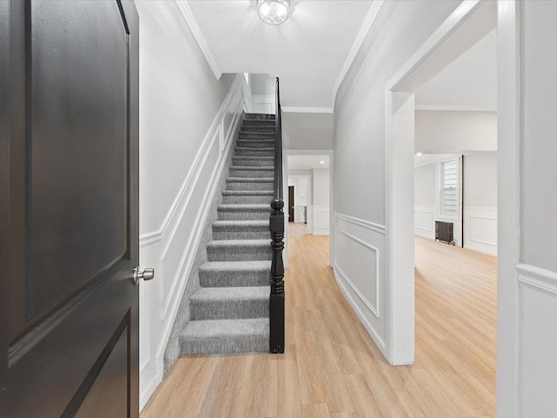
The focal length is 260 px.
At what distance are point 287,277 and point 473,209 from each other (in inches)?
185

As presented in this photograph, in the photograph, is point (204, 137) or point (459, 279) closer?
point (204, 137)

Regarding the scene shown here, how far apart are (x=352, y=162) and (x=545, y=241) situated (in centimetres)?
206

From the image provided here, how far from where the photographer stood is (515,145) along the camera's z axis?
0.81 metres

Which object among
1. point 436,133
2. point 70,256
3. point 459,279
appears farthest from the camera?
point 436,133

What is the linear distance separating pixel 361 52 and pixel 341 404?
2.68 m

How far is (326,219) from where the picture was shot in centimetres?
804

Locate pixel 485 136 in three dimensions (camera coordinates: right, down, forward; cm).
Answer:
(343, -120, 415)

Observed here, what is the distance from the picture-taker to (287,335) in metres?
2.14

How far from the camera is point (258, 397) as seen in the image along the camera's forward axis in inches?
58.5

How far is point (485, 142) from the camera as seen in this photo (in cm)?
416

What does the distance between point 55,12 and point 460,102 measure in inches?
171

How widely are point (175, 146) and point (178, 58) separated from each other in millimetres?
684

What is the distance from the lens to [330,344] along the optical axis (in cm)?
200

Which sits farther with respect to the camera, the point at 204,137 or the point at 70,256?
the point at 204,137

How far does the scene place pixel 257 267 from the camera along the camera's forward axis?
7.44ft

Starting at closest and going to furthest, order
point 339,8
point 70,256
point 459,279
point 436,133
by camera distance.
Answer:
point 70,256 < point 339,8 < point 459,279 < point 436,133

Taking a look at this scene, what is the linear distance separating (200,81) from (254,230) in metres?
1.54

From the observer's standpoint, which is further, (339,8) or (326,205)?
(326,205)

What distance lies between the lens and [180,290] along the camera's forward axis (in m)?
1.93

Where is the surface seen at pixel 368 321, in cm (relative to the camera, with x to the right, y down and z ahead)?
(76, 95, 216)

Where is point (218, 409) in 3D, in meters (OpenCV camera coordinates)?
(-0.32, 1.08, 1.42)

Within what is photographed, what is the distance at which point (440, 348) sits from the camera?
1929 millimetres
